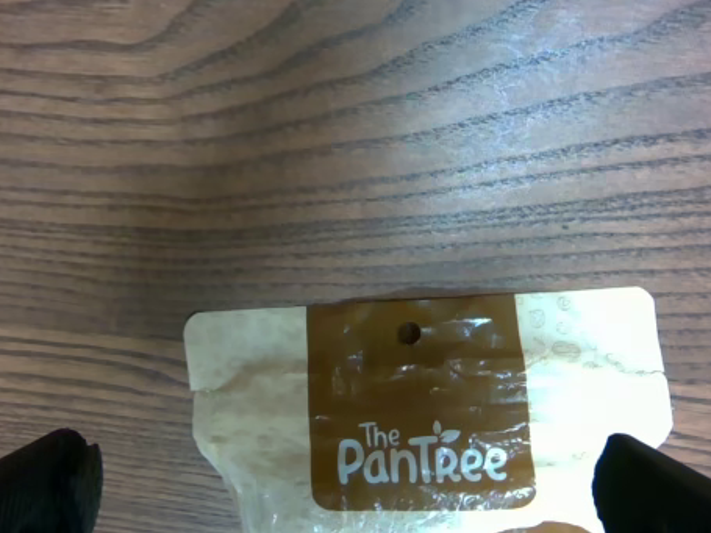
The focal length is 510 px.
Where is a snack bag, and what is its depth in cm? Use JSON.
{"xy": [405, 421], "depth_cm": 16.0}
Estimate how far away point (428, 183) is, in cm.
16.0
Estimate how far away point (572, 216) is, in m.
0.159
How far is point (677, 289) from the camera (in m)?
0.162
